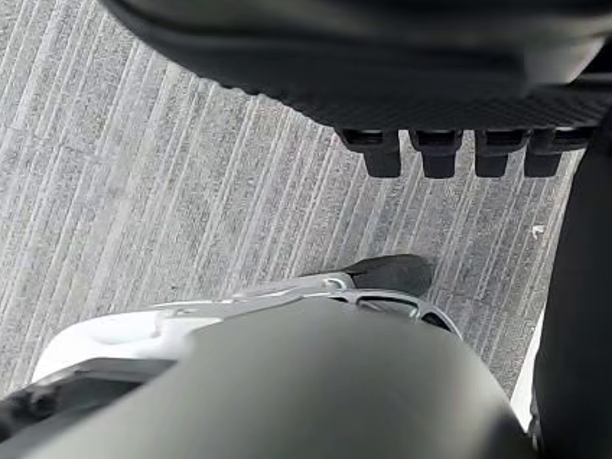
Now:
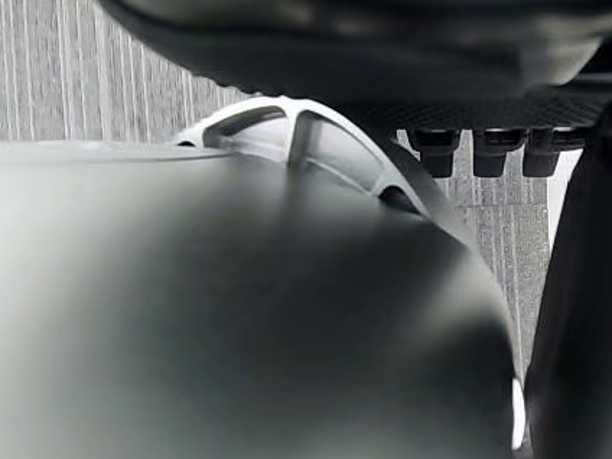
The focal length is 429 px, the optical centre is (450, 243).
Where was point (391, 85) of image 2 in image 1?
on the gripper
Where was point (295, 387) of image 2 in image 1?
out of view
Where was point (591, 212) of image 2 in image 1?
on the gripper
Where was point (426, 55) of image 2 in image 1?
on the gripper
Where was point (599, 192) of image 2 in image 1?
on the gripper
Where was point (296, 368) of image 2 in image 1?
out of view
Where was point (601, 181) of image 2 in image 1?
on the gripper
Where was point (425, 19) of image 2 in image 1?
on the gripper
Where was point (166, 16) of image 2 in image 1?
on the gripper
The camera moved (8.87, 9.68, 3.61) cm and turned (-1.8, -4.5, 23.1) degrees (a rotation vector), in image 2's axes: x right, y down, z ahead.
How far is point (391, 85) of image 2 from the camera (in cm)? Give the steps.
Same point in image 1: it moves with the camera, so can't triangulate
Depth ≈ 6.5 cm
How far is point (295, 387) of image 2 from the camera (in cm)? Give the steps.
Same point in image 1: out of view, so can't triangulate
Depth ≈ 6.0 cm
